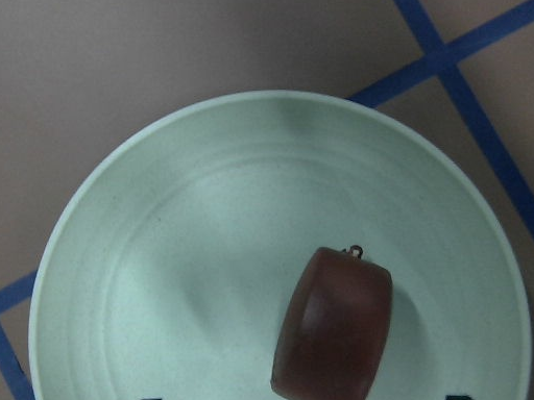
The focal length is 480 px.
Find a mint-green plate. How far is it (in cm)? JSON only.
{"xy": [180, 247], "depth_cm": 21.7}
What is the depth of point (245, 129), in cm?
20.5
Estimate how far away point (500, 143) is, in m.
0.21
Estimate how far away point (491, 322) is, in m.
0.20
